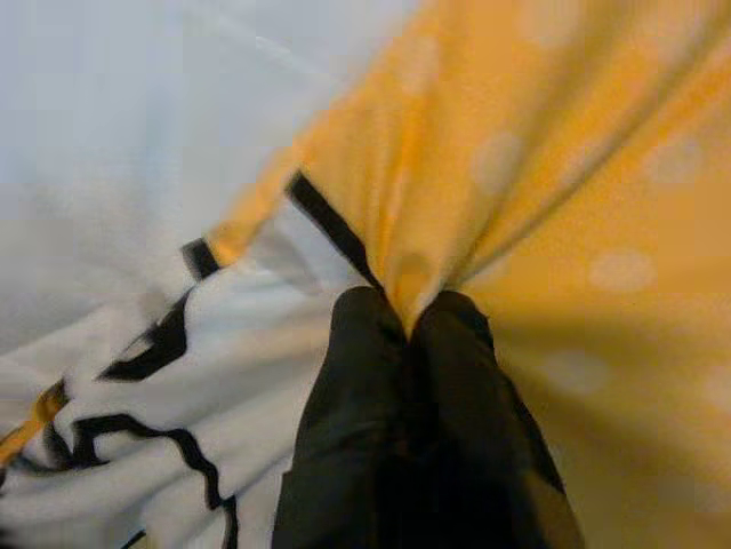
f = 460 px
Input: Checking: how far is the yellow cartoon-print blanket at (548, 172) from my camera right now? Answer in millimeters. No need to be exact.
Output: 79
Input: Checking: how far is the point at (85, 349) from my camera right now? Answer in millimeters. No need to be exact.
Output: 126
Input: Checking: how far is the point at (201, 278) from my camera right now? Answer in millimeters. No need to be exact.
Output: 109
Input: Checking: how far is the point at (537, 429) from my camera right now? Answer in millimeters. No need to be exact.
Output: 67
